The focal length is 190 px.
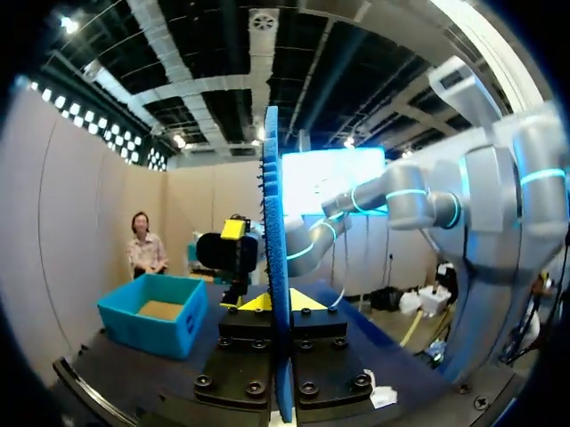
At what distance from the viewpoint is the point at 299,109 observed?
474.5cm

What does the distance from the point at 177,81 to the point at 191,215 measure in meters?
3.302

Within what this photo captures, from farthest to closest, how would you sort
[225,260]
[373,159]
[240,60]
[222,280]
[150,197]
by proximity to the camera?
[240,60], [150,197], [222,280], [373,159], [225,260]

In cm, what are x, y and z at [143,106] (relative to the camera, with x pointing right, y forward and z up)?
(-388.0, 344.8, 311.4)

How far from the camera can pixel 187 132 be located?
17.011 ft

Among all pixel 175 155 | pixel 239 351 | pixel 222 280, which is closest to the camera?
pixel 239 351

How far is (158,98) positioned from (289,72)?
3.314 m

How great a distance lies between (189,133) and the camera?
5226mm

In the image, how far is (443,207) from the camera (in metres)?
0.410

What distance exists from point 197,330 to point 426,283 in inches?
123.68

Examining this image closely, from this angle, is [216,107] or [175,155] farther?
[175,155]

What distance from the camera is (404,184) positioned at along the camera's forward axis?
401mm

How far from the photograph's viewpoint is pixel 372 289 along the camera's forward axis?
2261 mm

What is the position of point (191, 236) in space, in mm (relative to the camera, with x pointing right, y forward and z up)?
(-1303, 2430, -256)

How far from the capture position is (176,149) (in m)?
5.789

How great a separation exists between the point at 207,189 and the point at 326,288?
82.46 inches

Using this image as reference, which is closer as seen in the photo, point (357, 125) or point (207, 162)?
point (357, 125)

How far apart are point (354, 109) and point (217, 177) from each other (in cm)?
439.0

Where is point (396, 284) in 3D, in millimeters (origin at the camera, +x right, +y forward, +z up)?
(1635, 2241, -955)

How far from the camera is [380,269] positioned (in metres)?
2.257

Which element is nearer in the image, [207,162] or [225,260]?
[225,260]

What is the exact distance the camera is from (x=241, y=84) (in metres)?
3.467

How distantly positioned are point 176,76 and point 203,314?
4.590m
